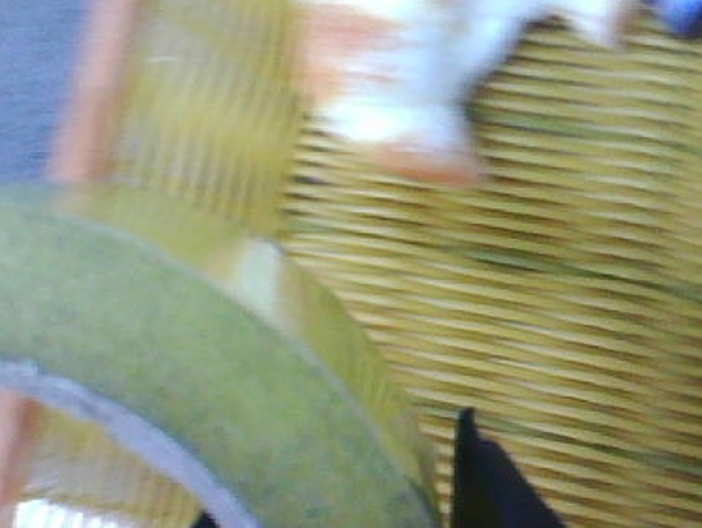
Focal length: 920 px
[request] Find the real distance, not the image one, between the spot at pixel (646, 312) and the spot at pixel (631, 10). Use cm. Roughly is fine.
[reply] About 9 cm.
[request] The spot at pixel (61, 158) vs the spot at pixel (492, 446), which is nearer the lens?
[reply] The spot at pixel (492, 446).
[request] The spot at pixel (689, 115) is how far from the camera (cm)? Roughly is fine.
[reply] About 28 cm.
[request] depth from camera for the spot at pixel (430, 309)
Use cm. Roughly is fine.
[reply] About 28 cm.
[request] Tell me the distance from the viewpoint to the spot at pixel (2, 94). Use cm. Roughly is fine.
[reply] About 31 cm.
